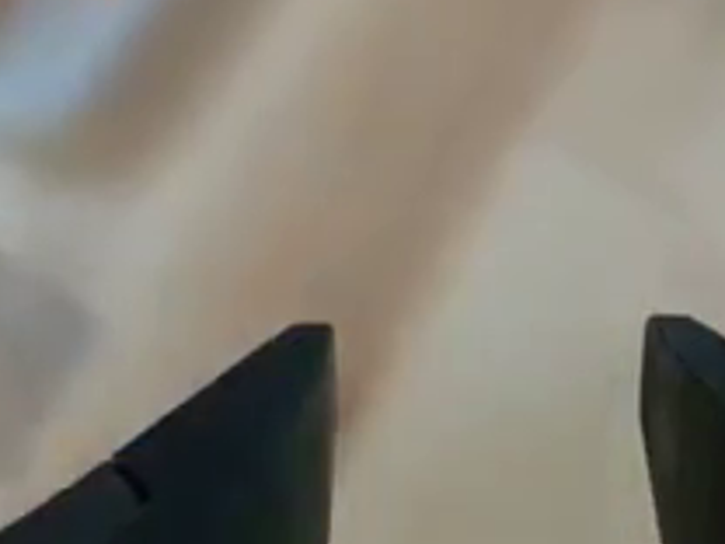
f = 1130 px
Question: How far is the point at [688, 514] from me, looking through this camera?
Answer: 0.094 m

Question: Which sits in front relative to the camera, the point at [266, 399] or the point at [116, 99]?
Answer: the point at [266, 399]

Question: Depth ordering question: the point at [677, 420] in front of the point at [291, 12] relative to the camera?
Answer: yes

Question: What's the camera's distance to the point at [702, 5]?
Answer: 0.189 m

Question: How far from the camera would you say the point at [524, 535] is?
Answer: 0.180 m

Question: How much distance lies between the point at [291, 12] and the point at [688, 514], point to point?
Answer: 0.118 m

